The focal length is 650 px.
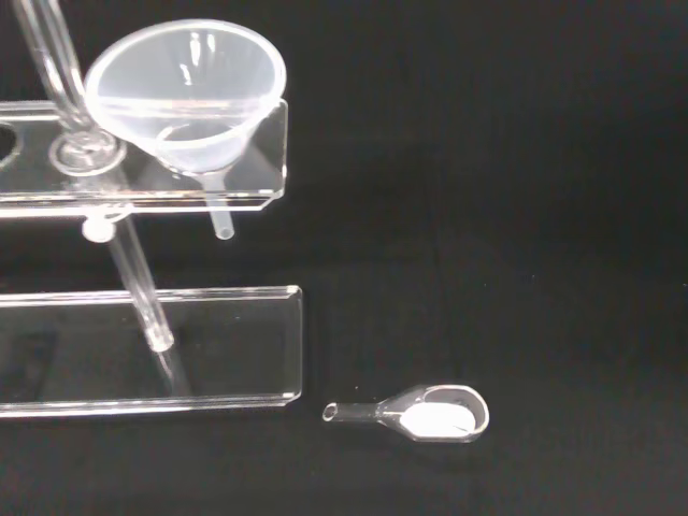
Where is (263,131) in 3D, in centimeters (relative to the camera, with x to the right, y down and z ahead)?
(-4.3, -6.6, 33.7)

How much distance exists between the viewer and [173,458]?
0.42 meters

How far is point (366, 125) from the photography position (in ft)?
2.11

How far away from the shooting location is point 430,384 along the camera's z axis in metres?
0.46

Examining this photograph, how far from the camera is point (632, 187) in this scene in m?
0.59

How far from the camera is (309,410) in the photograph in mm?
442

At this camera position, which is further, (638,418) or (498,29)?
(498,29)

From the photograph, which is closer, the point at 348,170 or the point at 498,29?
the point at 348,170

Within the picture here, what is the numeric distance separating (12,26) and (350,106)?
0.41 meters

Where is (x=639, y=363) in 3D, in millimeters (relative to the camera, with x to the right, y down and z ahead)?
(207, 74, 470)

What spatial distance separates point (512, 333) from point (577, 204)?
157 mm

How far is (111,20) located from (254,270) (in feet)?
1.36

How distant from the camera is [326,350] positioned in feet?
1.55

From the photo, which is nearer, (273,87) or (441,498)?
(273,87)

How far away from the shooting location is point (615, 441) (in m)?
0.43

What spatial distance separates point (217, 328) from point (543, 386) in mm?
235

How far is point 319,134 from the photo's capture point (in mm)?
631

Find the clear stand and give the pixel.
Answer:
[257, 192]
